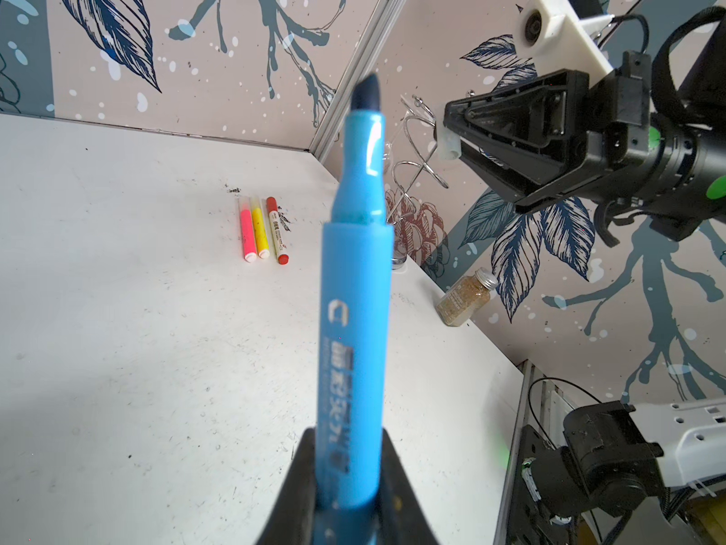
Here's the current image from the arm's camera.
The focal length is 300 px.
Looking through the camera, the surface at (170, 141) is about 48.9 cm away.
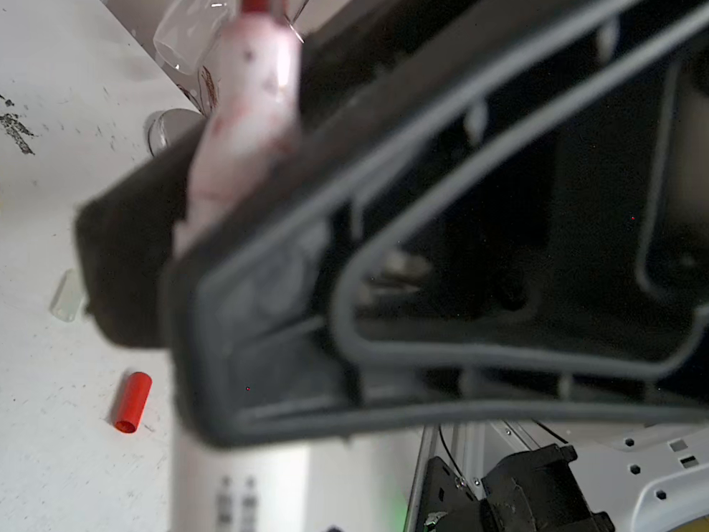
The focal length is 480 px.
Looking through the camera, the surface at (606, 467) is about 40.0 cm away.
